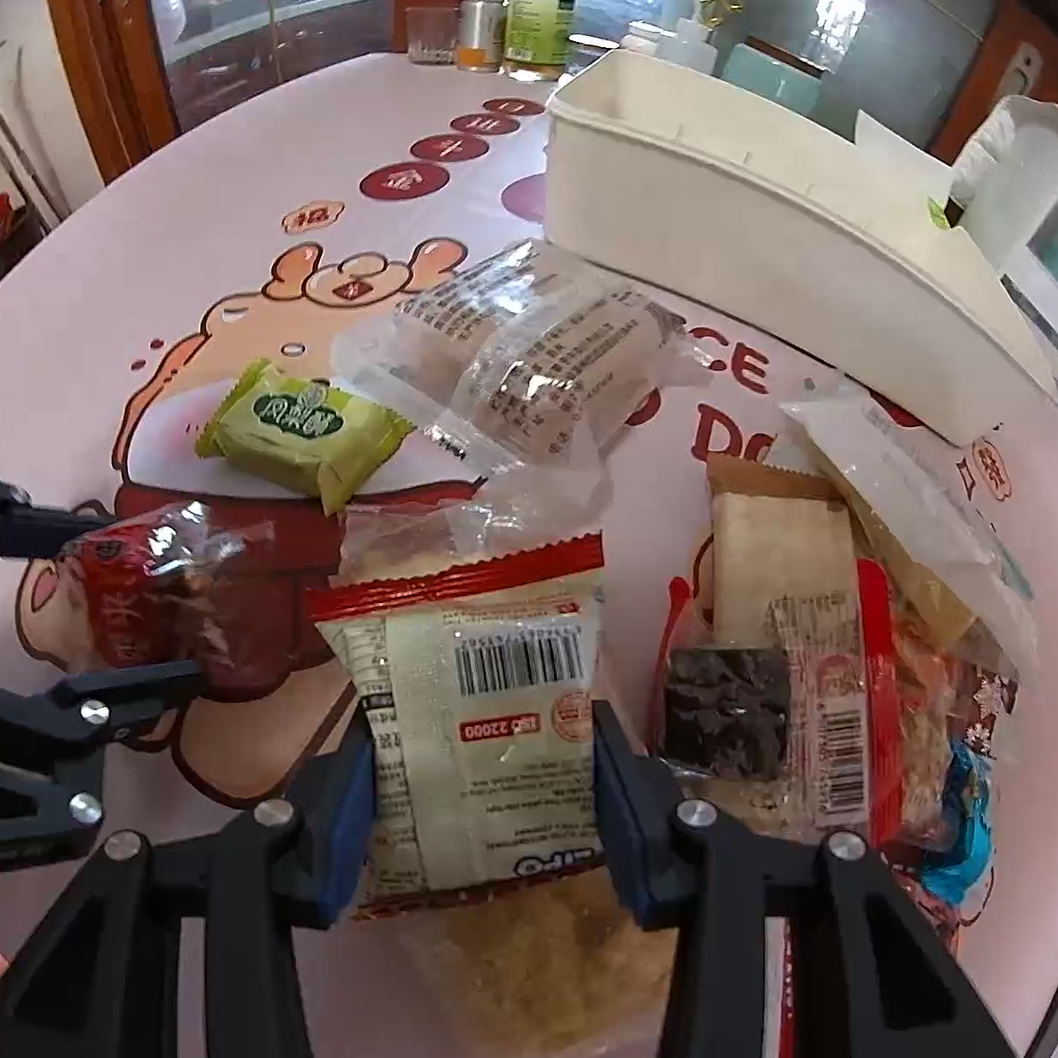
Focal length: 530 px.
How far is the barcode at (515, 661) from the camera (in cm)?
10.6
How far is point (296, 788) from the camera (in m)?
0.08
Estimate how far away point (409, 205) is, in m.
0.25
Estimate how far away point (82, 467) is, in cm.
17.5
